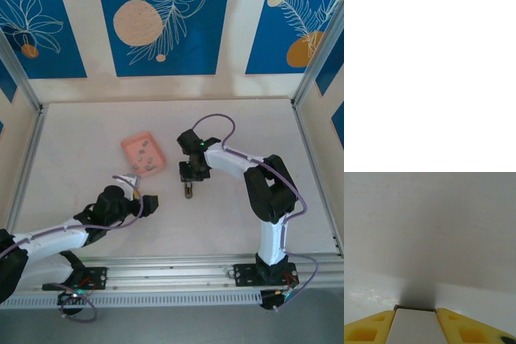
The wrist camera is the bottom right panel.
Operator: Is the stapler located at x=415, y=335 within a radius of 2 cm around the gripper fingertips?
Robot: no
